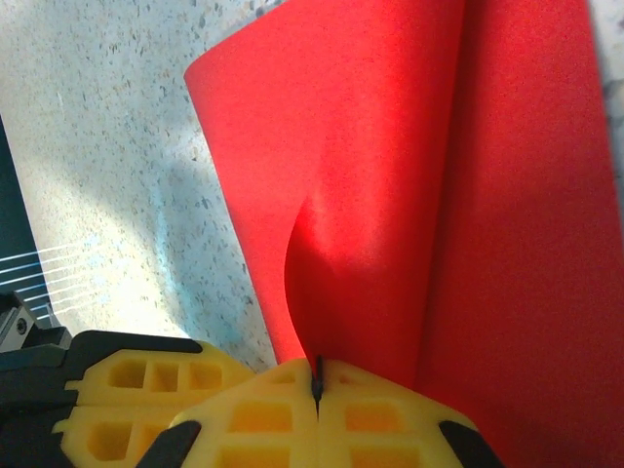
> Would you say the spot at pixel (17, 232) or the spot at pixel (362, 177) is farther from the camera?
spot at pixel (17, 232)
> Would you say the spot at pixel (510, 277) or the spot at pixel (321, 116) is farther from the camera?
spot at pixel (321, 116)
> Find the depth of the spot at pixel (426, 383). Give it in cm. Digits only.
8.2
